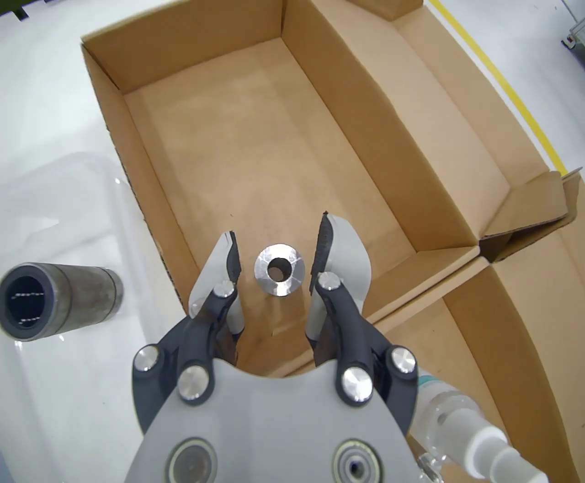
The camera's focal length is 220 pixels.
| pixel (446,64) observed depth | 28.2cm |
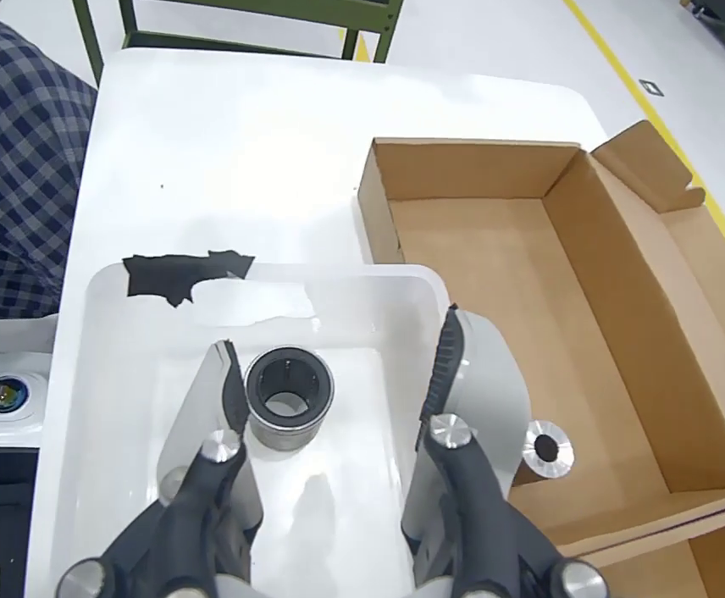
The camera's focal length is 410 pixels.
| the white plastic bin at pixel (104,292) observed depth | 21.7cm |
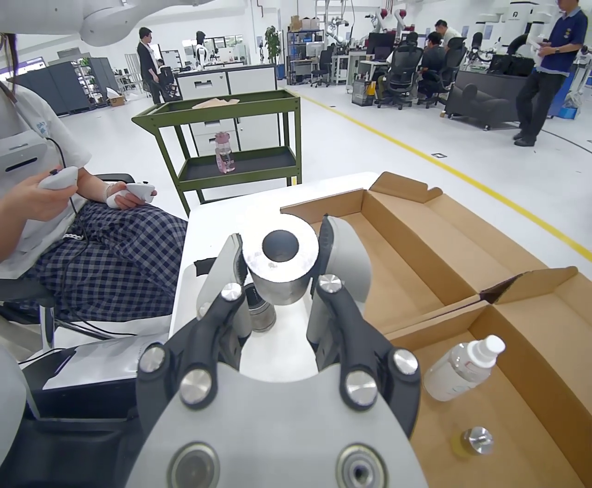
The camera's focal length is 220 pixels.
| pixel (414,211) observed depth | 48.9cm |
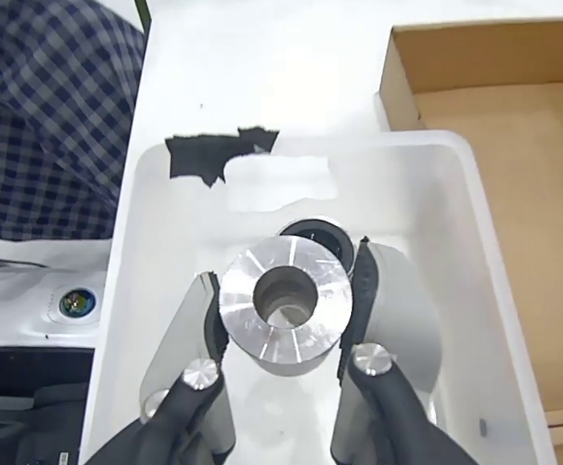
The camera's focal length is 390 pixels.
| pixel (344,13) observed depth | 46.4cm |
